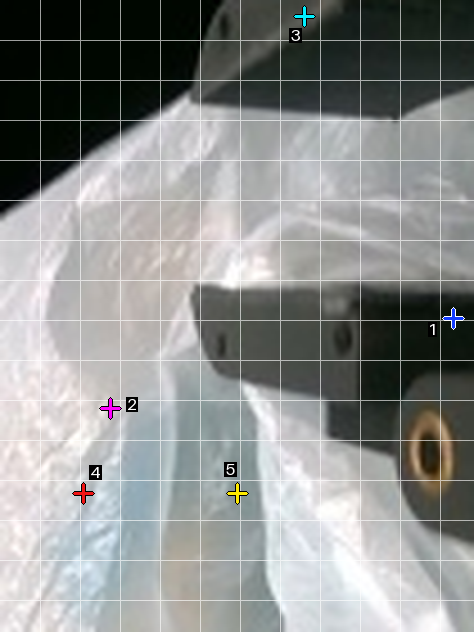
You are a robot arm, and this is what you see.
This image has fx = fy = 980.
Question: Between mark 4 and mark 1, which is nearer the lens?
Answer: mark 1

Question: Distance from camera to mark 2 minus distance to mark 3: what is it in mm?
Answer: ~99 mm

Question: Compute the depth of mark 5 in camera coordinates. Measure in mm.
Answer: ~187 mm

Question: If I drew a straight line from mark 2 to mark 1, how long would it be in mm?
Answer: ~110 mm

